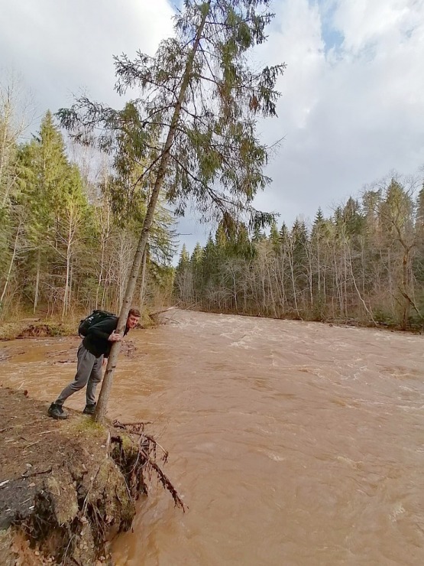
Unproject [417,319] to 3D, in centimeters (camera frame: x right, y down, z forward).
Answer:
(1378, 243, 1894)

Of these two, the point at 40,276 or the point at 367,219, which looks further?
the point at 367,219

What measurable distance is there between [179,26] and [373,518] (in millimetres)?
7091

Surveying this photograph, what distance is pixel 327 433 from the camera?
495 centimetres

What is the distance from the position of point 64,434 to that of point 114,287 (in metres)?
17.7

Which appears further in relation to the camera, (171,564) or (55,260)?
(55,260)

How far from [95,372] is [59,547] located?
2.02 metres

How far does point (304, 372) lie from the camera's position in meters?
8.80

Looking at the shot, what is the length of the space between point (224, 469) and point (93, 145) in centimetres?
512

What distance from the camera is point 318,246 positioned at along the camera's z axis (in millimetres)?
33500

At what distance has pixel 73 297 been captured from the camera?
2058 centimetres

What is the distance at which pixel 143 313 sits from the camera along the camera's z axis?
18281 mm

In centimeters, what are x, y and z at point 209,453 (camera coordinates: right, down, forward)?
(-3, 257, 427)

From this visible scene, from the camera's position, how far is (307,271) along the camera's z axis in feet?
120

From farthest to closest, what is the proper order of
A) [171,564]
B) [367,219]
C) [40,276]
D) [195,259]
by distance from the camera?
[195,259]
[367,219]
[40,276]
[171,564]

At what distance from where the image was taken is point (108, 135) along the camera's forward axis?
4.21 meters

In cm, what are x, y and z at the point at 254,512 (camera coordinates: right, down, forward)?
(46, 253, 312)

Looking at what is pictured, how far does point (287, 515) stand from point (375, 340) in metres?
14.6

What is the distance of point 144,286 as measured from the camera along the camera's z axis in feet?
60.3

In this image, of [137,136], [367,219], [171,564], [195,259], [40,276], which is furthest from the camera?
[195,259]

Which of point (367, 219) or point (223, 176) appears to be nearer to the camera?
point (223, 176)

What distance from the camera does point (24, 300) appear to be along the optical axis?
1973 cm

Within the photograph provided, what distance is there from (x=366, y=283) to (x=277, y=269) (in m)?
11.0
